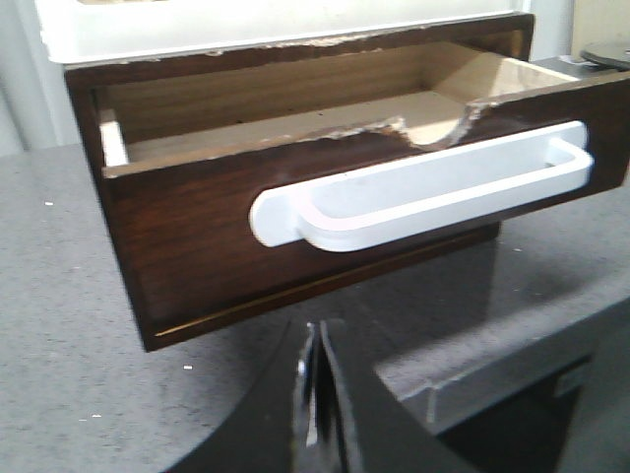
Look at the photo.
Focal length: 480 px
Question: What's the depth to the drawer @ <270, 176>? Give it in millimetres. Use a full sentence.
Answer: In this image, the depth of the drawer @ <270, 176> is roughly 224 mm.

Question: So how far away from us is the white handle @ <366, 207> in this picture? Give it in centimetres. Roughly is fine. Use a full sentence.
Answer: The camera sees the white handle @ <366, 207> at a depth of 24 cm.

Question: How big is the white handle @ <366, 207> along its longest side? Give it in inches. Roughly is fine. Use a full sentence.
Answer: The physical length of the white handle @ <366, 207> comes to roughly 7 in.

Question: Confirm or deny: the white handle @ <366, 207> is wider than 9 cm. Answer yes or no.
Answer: No

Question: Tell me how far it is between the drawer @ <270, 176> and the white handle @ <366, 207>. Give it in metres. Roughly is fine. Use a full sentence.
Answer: The drawer @ <270, 176> and the white handle @ <366, 207> sit about 0.05 m from each other.

